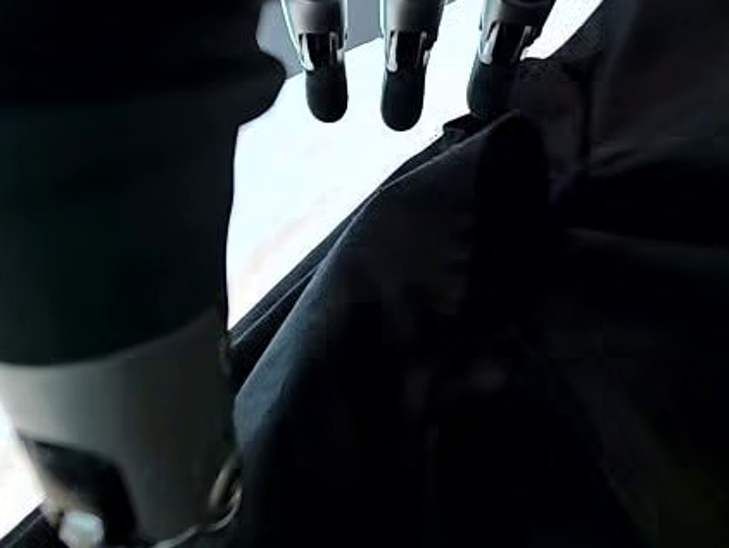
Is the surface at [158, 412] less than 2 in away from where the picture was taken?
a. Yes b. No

b

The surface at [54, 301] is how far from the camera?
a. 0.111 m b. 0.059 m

b

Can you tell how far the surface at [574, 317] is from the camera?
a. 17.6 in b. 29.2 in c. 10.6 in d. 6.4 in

d

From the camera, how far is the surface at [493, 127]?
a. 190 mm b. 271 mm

a

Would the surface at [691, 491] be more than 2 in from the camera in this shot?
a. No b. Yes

b

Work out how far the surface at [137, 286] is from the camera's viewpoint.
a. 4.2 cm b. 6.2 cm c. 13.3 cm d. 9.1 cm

b

